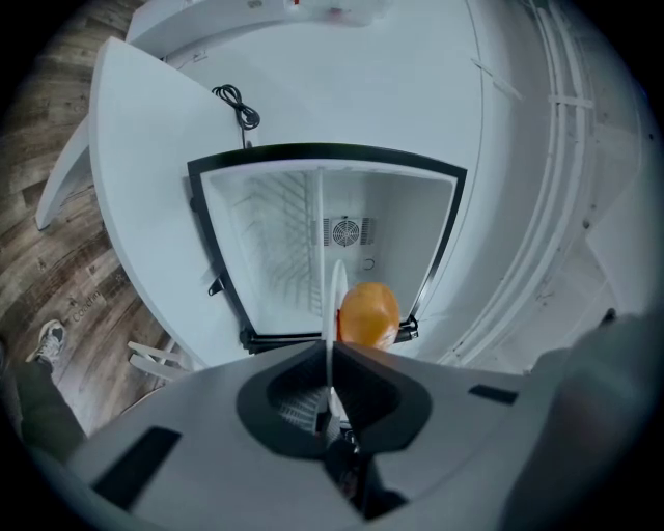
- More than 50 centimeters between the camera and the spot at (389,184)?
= no
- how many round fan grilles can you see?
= there's one round fan grille.
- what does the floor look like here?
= it's a brownish-grey wood plank floor.
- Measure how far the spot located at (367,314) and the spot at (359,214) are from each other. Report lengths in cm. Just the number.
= 37.0
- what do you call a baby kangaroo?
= a baby kangaroo is called a joey.
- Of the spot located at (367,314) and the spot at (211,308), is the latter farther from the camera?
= yes
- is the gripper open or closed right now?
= mostly closed
